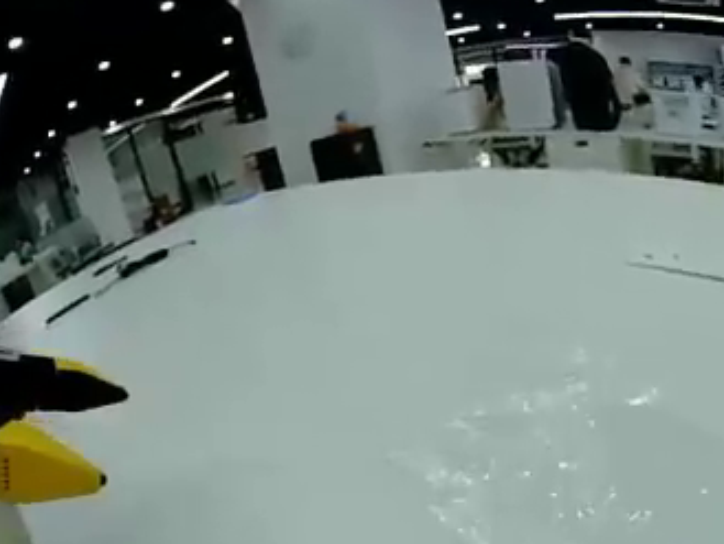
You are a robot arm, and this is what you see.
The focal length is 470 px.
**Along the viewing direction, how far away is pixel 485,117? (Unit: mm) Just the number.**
2266

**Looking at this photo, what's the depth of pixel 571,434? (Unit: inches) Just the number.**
9.5

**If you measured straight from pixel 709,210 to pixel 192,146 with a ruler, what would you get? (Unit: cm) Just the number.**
543.1

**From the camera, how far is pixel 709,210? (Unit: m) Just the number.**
0.621

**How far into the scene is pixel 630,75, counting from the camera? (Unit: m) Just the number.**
4.427

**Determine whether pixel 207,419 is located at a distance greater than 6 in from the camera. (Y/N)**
Y

